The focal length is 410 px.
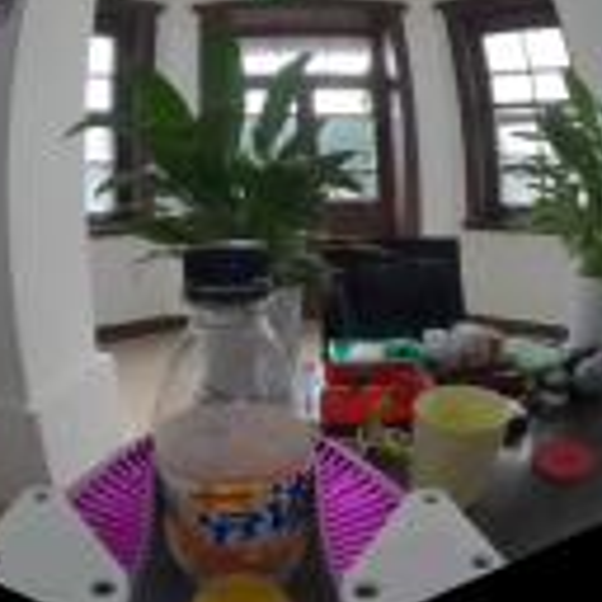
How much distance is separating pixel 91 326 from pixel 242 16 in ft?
10.420

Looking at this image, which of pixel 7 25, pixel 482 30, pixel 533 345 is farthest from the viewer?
pixel 482 30

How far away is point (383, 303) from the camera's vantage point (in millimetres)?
1084

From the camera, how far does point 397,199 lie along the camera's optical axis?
3.523 metres

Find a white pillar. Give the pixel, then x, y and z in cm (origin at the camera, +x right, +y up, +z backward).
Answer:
(25, 148), at (-76.6, 43.0, -91.2)

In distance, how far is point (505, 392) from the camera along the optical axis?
57.0 centimetres

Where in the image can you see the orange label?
[237,482]

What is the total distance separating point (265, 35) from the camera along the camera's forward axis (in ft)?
10.996

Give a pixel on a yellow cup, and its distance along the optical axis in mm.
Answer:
(458, 439), 284 mm

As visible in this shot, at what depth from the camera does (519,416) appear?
45.5cm

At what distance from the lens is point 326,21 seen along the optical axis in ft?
10.504

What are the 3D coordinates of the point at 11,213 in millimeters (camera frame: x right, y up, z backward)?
(-771, 227, -889)

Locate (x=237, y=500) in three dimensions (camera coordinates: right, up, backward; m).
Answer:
(-0.015, -0.055, -0.102)

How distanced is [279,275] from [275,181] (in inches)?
5.68

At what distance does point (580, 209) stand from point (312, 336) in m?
2.638

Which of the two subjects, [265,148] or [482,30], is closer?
[265,148]

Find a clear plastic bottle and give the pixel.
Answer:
(237, 383)

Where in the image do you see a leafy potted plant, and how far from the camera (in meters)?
(237, 171), 0.477 meters

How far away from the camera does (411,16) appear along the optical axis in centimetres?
301.4

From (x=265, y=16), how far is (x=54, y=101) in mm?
2906

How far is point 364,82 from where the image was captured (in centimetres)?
349.8

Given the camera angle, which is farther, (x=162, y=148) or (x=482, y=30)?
(x=482, y=30)
